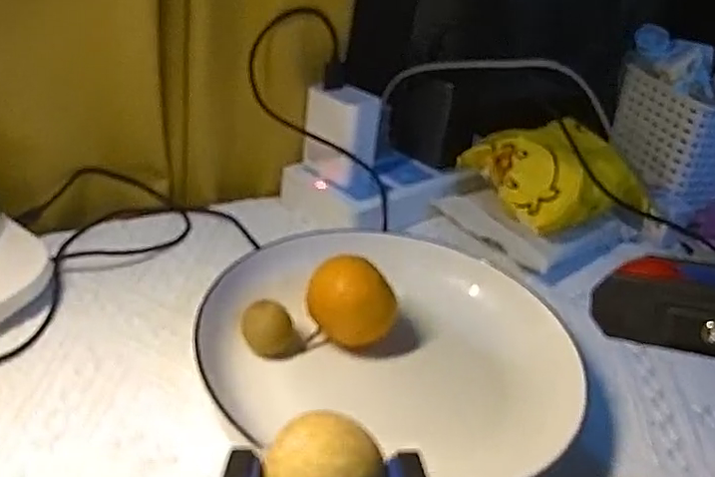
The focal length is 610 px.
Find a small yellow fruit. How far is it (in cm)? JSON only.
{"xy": [321, 465], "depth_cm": 11.2}
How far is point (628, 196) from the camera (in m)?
0.386
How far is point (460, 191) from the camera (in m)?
0.422
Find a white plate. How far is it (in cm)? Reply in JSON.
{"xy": [482, 383], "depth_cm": 28.3}
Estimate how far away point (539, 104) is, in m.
0.436
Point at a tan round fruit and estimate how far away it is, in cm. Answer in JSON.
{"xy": [265, 320], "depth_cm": 27.3}
